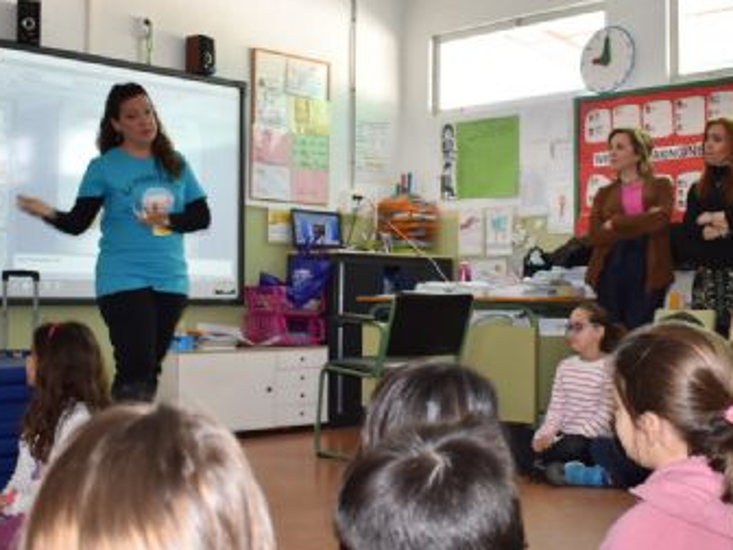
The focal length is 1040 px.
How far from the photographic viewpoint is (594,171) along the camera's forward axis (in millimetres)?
5982

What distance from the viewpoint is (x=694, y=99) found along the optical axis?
5510 mm

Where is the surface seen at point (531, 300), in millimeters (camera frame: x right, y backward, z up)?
(802, -5026, -122)

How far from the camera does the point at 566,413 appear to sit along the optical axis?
4.40 meters

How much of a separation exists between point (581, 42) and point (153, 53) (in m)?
2.50

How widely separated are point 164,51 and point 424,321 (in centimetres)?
226

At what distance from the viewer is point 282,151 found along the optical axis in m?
6.34

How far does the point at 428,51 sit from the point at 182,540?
6.51m

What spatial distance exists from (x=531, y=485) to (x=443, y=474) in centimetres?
342

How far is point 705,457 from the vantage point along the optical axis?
135 cm

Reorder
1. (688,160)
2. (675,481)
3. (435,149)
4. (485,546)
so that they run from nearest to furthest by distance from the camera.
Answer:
(485,546) < (675,481) < (688,160) < (435,149)

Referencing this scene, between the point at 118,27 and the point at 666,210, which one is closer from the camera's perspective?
the point at 666,210

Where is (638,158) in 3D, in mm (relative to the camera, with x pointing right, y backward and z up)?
(1213, -4563, 522)

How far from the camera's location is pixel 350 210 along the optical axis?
672 cm

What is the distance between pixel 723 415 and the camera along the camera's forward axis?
141cm

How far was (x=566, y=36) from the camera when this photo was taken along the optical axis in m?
6.29

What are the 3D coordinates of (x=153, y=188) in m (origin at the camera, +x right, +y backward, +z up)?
(-0.70, -3.54, 0.29)

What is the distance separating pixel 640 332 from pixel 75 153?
438cm

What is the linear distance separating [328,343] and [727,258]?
2536 mm

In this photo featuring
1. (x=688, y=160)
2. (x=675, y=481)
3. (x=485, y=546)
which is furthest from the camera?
(x=688, y=160)

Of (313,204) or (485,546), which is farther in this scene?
(313,204)

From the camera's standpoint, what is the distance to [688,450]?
1441 mm

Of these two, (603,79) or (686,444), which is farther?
(603,79)
